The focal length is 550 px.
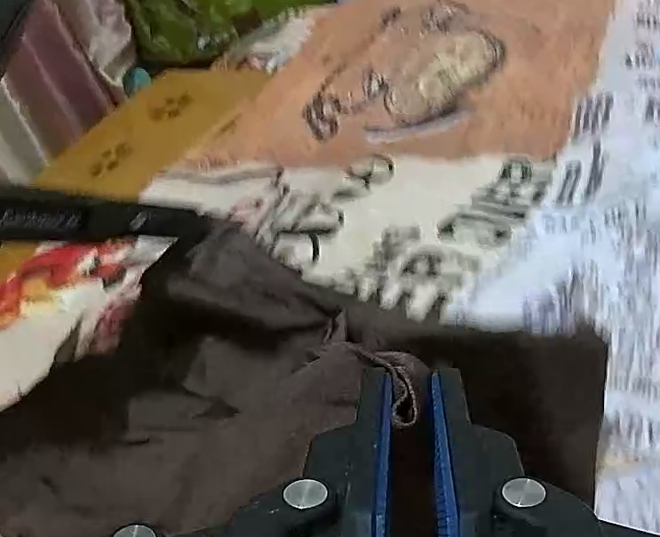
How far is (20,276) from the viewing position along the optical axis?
17.58 inches

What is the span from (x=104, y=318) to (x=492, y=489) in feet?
1.096

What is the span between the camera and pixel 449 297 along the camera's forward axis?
24.9 cm

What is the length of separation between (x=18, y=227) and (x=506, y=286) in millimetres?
206

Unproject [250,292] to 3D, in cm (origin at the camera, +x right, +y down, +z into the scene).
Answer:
(-3.5, 1.1, 24.1)

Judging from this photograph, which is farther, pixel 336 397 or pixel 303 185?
pixel 303 185

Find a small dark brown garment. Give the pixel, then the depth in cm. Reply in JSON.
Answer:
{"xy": [207, 376], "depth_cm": 23.6}

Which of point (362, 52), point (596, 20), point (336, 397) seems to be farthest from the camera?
point (362, 52)

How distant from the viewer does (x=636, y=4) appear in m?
0.477

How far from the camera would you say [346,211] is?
372 mm

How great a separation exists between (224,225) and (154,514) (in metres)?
0.147

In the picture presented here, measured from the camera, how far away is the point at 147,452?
0.724ft

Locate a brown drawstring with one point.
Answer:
(407, 376)

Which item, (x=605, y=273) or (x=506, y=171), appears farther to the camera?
(x=506, y=171)

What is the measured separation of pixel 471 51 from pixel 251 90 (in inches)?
14.95

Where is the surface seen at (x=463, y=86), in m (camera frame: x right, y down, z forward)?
(0.121, -0.170, 0.481)

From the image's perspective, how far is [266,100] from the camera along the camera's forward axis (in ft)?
2.096

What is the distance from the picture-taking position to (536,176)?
0.348m

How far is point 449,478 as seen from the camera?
79mm
